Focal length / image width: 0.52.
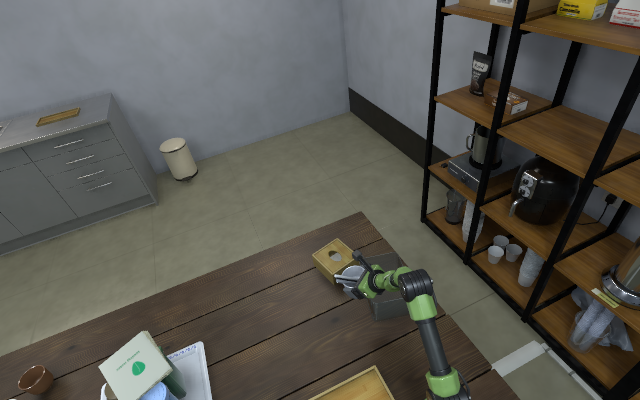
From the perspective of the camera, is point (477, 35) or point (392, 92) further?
point (392, 92)

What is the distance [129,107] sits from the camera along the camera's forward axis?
3159mm

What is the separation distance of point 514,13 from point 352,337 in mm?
1407

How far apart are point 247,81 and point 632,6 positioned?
2.98 metres

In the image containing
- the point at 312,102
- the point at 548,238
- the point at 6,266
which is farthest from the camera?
the point at 312,102

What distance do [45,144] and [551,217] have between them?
334.1cm

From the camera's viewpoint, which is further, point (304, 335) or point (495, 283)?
point (495, 283)

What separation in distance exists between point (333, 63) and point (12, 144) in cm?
288.3

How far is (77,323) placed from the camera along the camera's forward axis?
7.516 feet

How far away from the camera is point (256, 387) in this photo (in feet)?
3.58

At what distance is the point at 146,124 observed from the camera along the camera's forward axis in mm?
3300

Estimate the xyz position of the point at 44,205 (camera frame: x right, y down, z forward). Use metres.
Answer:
(-2.255, 0.045, 2.787)

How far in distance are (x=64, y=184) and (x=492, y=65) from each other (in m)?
3.23

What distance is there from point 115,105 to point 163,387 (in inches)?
111.11

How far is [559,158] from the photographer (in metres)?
1.36

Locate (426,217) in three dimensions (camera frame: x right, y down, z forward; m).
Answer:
(0.791, 0.130, 2.529)

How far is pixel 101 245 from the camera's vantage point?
2.87 m

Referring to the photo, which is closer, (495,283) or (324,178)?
(495,283)

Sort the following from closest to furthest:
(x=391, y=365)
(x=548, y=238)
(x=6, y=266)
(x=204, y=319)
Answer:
(x=391, y=365) → (x=204, y=319) → (x=548, y=238) → (x=6, y=266)

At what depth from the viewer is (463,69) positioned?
221.2 cm

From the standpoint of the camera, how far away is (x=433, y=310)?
0.75 m

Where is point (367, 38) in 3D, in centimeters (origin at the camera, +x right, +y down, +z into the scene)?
(44.4, -150.8, 318.0)

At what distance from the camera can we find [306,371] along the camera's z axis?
1107 millimetres
